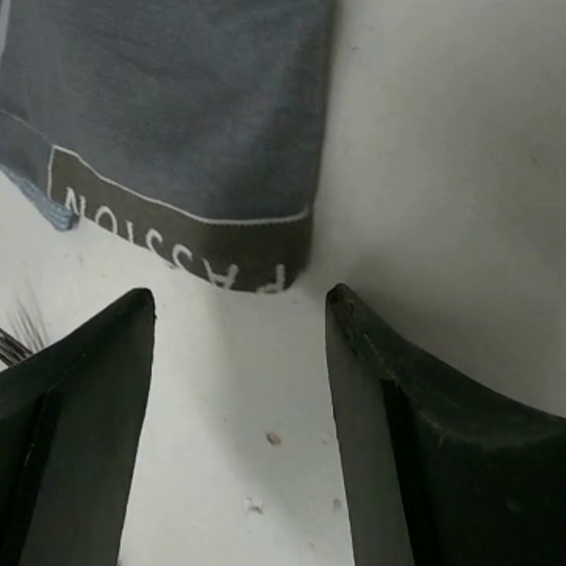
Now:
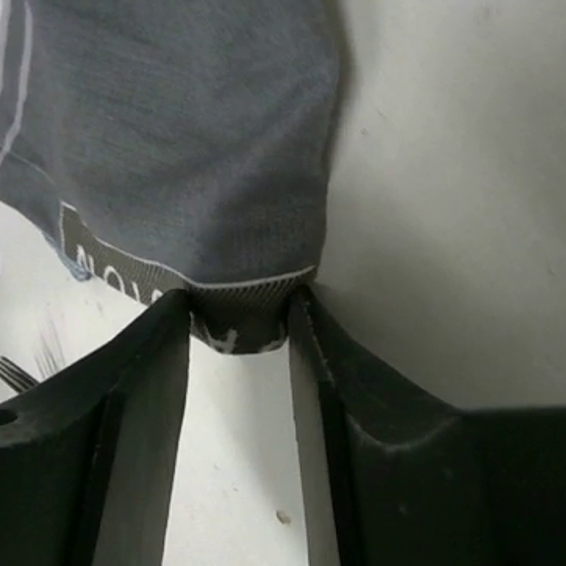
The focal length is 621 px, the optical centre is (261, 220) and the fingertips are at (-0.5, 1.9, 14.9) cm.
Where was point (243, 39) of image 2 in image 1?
out of view
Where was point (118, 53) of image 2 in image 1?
out of view
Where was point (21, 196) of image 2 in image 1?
[0, 146]
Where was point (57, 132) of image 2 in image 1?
[52, 70]
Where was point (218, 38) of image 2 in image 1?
out of view
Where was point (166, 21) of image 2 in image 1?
out of view
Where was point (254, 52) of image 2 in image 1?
out of view
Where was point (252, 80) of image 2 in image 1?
[247, 7]
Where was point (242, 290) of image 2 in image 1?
[246, 228]
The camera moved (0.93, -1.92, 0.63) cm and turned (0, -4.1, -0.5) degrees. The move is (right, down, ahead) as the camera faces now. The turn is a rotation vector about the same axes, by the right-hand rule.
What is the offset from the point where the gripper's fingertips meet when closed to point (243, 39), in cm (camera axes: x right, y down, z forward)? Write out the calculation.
Same point in image 1: out of view, so can't triangulate
Depth ≈ 13.2 cm
Right of the camera = (x − centre x) × depth / focal length = (243 − 261) × 13.2 / 621 = -0.4 cm
Down from the camera = (y − centre y) × depth / focal length = (39 − 220) × 13.2 / 621 = -3.8 cm
Offset = (right, down, depth) − fingertips = (-0.4, -3.8, 13.2) − (-0.5, 1.9, 14.9) = (0.1, -5.7, -1.7) cm
Between the fingers? no
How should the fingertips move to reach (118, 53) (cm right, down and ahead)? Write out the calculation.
Same point in image 1: out of view, so can't triangulate
Depth ≈ 15.9 cm
Right of the camera = (x − centre x) × depth / focal length = (118 − 261) × 15.9 / 621 = -3.7 cm
Down from the camera = (y − centre y) × depth / focal length = (53 − 220) × 15.9 / 621 = -4.3 cm
Offset = (right, down, depth) − fingertips = (-3.7, -4.3, 15.9) − (-0.5, 1.9, 14.9) = (-3.2, -6.2, 1.0) cm
Between the fingers? no
